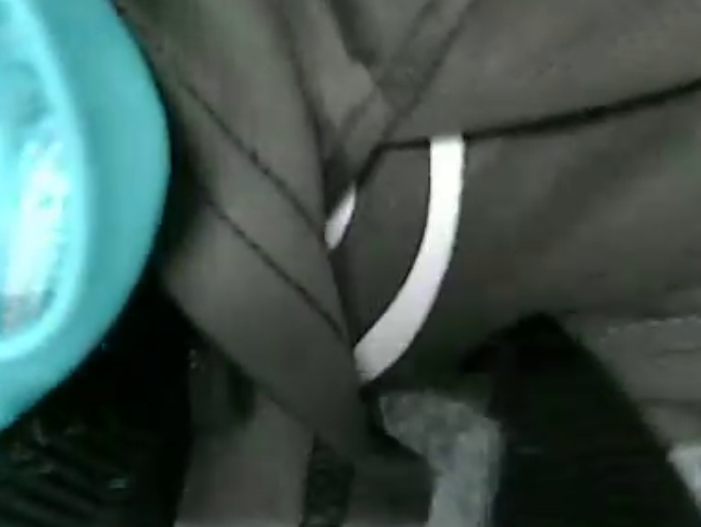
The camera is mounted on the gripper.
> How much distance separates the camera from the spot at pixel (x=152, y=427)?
10.0 centimetres
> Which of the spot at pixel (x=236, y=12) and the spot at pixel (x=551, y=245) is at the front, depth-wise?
the spot at pixel (x=236, y=12)
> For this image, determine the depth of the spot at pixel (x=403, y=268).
11.8 centimetres
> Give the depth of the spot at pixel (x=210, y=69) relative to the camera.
9.6 centimetres
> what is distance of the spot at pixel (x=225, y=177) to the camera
9.8 centimetres
